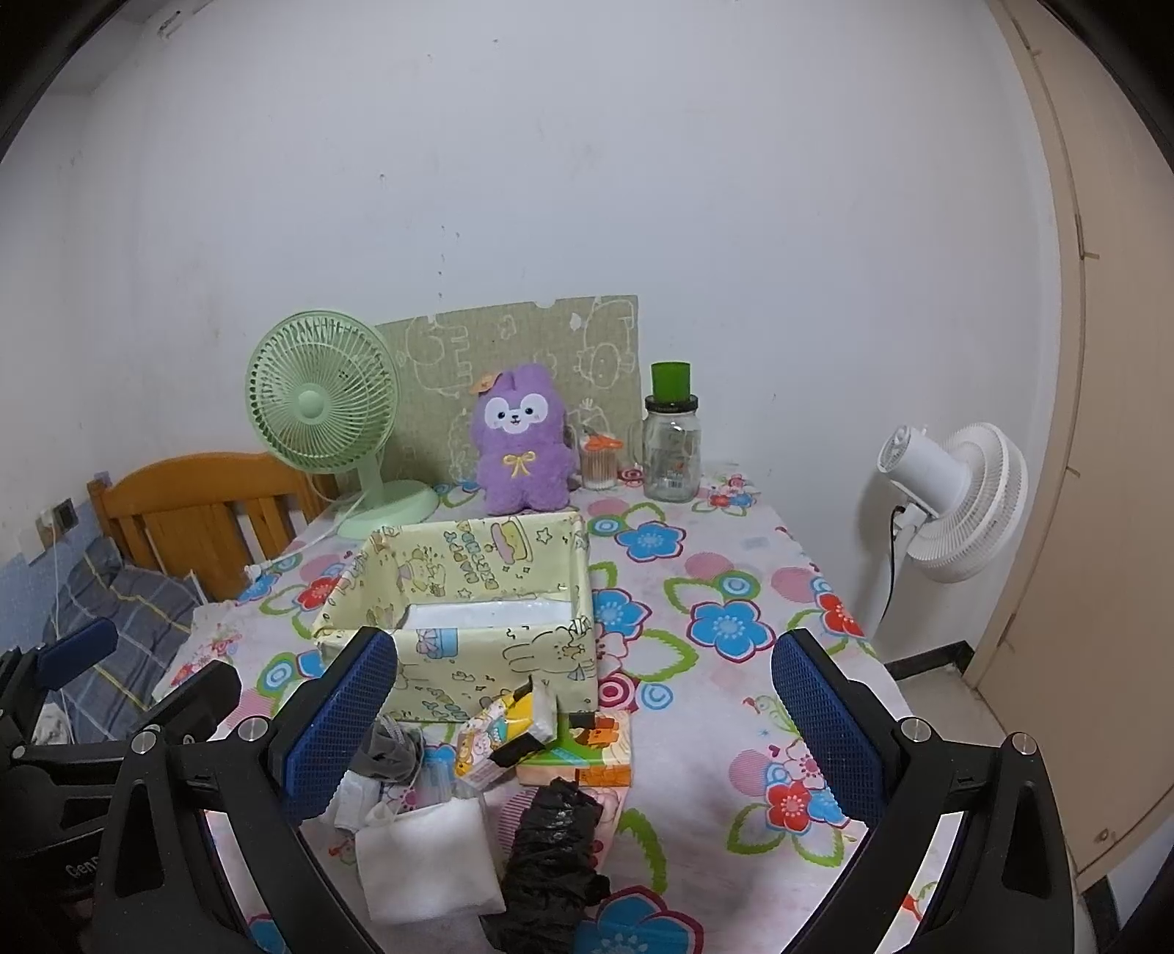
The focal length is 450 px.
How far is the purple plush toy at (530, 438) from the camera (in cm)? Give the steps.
Physical size ≈ 13.1 cm
Edge pixels: (474, 446), (565, 434)
Size in pixels = sqrt((565 - 474)^2 + (446 - 434)^2) = 92 px
Depth = focal length * physical size / size in pixels = 450 * 13.1 / 92 = 64.1 cm
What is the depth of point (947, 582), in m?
0.565
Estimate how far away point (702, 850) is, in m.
0.203
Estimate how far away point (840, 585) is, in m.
0.861
